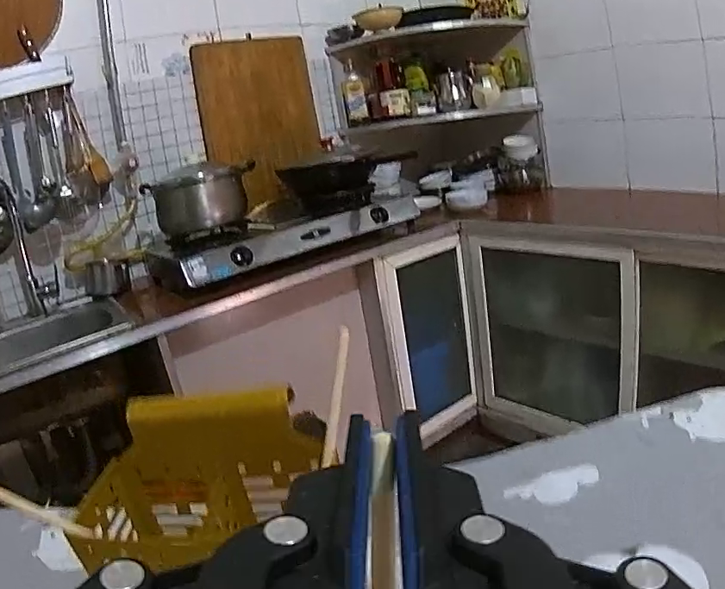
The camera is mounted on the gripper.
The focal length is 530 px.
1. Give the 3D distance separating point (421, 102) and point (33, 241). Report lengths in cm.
It comes to 137.4 centimeters.
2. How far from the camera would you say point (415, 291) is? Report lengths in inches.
Point (415, 291) sits about 58.5 inches away.
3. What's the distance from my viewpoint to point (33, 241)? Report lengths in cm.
Looks like 130.0 centimeters.
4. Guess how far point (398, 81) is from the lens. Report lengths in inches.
It's roughly 72.5 inches from the lens.
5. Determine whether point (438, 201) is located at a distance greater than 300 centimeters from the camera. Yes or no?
No.
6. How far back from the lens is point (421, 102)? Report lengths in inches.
It's 71.7 inches away.
